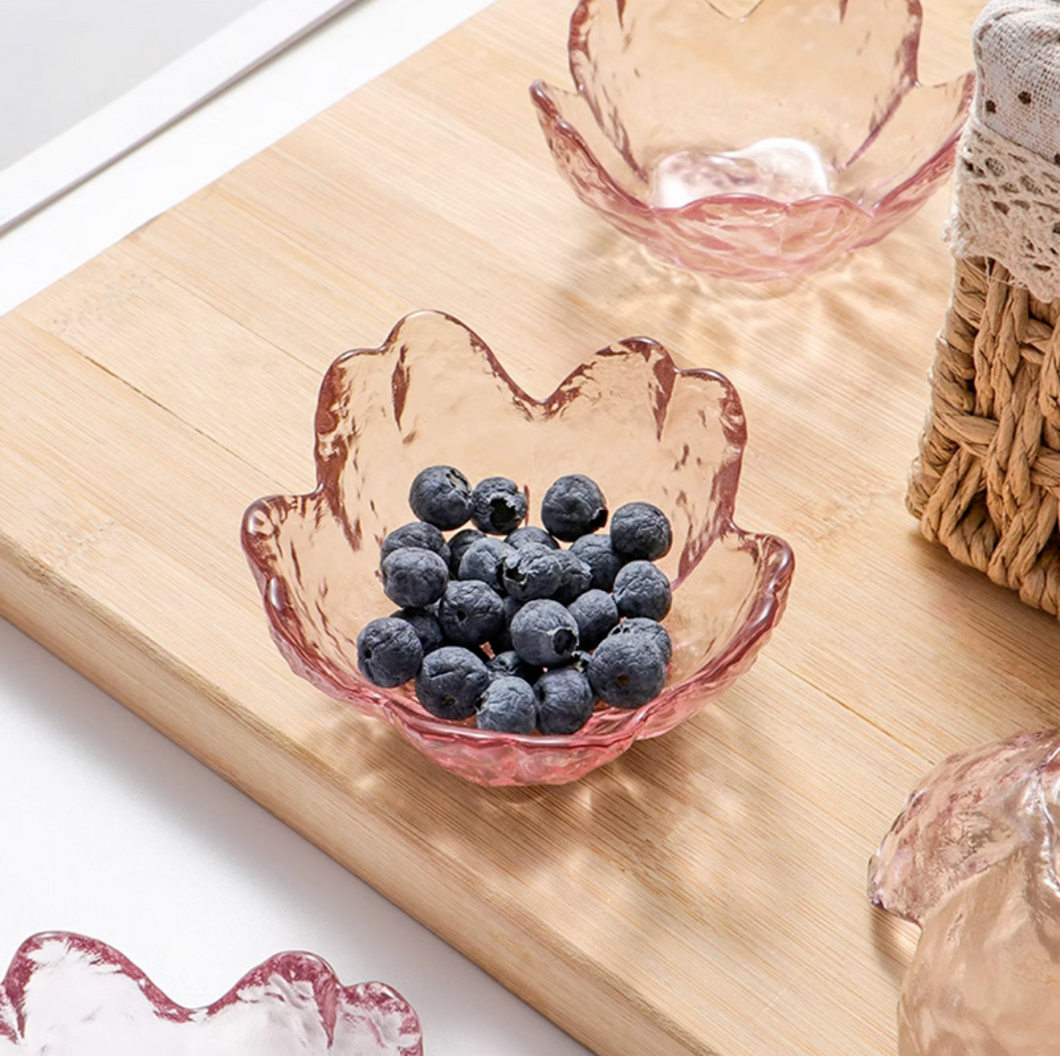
sensor-to-single blueberry at (451, 683) distance: 19.5 inches
distance from camera to the pink glass bowl at (525, 447): 22.0 inches
distance from the pink glass bowl at (525, 447) to the single blueberry at (451, 683): 3.1 inches
estimated depth of the surface at (807, 284): 24.4 inches
measured depth of the surface at (92, 312): 24.3 inches
camera range to the surface at (292, 404): 23.3 inches
the surface at (129, 276) depth (from camera): 24.6 inches
line length the surface at (92, 312) to the surface at (129, 276): 0.6 inches
